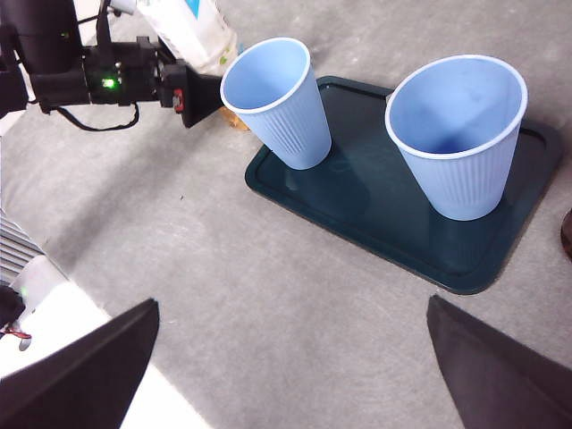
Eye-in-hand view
My fingers vs the dark tray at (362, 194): how far apart, left to right? -> It comes to 0.065 meters to the right.
How far away along the pointing direction is the dark tray from the gripper fingertips? -> 0.256 meters forward.
